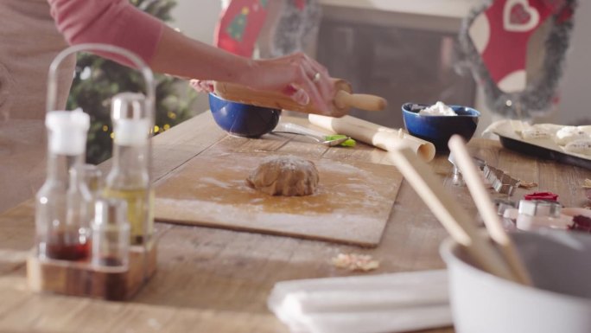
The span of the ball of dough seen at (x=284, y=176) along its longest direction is 11 centimeters.
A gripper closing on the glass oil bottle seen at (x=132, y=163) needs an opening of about 4 centimeters.
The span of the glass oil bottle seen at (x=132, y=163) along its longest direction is 18 centimeters.
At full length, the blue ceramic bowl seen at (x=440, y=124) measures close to 13 centimeters.
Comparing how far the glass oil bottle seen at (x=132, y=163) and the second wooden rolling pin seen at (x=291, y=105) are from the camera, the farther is the second wooden rolling pin.
